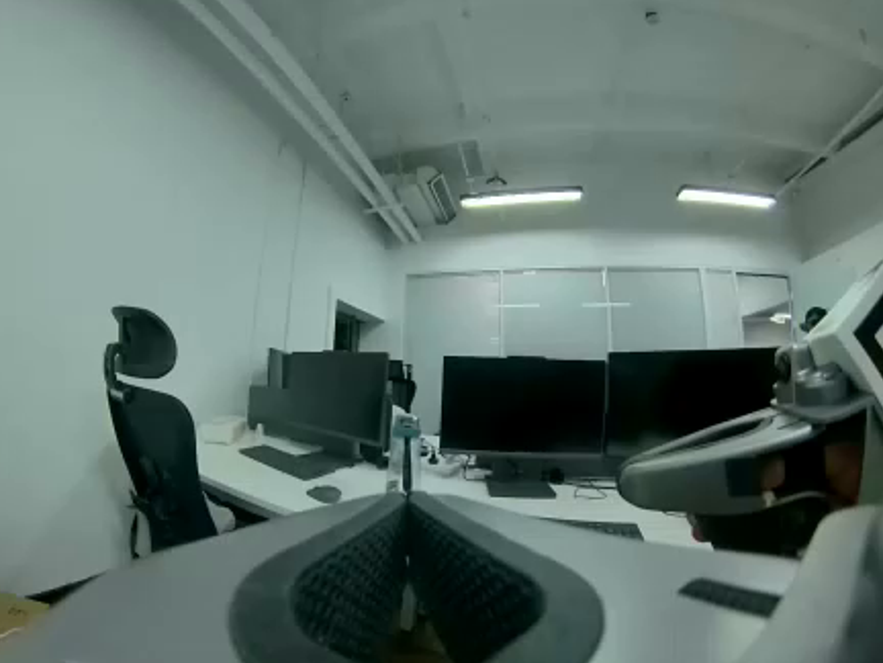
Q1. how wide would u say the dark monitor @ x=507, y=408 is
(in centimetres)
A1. 32 centimeters

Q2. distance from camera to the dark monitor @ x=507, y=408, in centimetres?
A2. 97 centimeters

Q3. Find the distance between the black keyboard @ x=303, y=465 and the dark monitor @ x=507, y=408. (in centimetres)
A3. 75 centimeters

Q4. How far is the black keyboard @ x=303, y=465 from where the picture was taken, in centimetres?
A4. 105 centimeters

